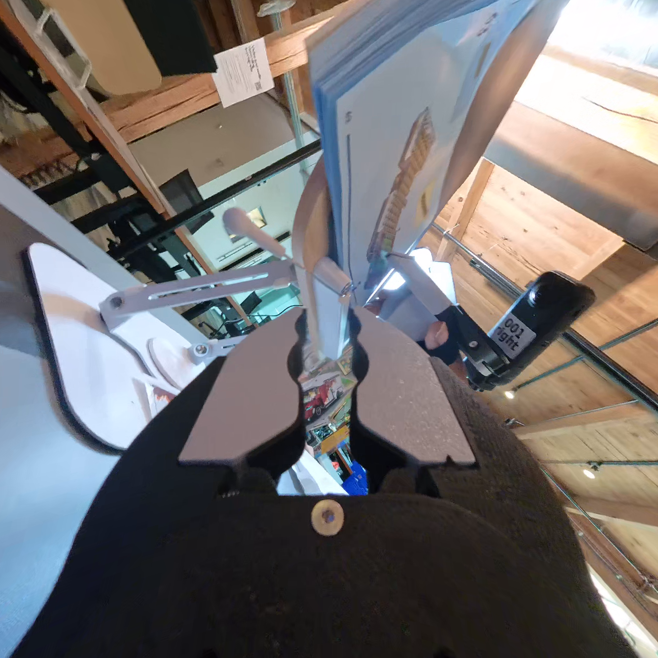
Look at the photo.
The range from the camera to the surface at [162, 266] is 1.92 metres.
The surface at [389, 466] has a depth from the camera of 0.07 metres.
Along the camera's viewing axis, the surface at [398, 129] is 0.12 metres out.
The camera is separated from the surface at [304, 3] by 3.12 metres.
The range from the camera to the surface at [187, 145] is 4.32 metres.
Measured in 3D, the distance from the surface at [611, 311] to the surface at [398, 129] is 3.43 metres.
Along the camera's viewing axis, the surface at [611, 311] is 2.47 metres out.
